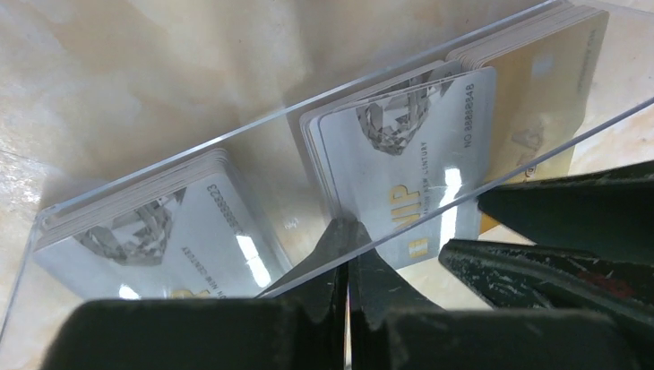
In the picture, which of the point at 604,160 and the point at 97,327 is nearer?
the point at 97,327

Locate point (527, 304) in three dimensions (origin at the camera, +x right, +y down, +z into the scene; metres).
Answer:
(0.059, 0.035, 0.111)

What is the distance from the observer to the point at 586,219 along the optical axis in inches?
4.83

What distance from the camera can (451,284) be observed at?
0.770ft

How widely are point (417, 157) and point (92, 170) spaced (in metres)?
0.099

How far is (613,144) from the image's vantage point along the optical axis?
213mm

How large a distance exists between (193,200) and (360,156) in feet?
0.173

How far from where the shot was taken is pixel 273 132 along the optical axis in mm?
126

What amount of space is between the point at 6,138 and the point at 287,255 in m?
0.097

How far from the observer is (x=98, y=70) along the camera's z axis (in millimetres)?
98

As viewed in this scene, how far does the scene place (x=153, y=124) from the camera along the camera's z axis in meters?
0.111

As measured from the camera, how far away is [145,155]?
11.6 centimetres

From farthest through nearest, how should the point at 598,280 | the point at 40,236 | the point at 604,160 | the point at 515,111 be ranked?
the point at 604,160 > the point at 515,111 > the point at 40,236 > the point at 598,280

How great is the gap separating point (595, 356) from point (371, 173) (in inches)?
4.10

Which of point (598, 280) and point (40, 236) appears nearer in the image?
point (598, 280)

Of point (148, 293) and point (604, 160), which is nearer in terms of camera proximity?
point (148, 293)

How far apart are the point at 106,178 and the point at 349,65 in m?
0.081

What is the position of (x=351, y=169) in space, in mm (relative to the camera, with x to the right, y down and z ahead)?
(8, -5, 129)

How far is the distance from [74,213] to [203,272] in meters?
0.040

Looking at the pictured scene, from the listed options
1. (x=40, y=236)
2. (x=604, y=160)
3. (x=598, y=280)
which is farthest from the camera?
(x=604, y=160)

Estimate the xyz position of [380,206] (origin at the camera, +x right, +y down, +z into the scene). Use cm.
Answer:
(2.0, 0.8, 14.2)

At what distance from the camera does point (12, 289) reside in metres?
0.124

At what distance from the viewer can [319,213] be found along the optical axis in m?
0.153
